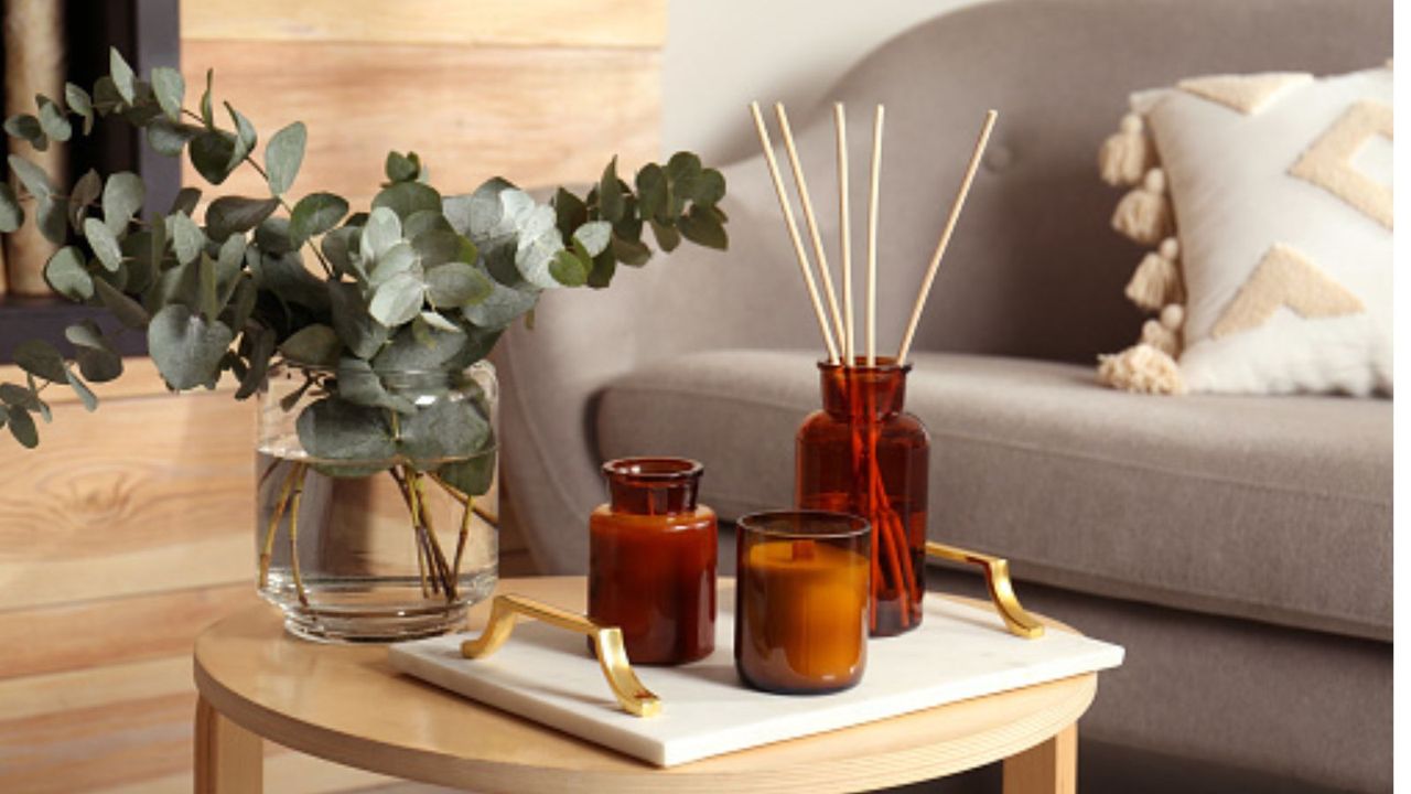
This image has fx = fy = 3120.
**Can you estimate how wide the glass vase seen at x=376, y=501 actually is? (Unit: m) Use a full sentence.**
For the glass vase seen at x=376, y=501, the width is 0.15 m.

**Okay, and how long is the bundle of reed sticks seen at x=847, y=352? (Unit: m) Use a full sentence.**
Measured along its longest side, the bundle of reed sticks seen at x=847, y=352 is about 0.32 m.

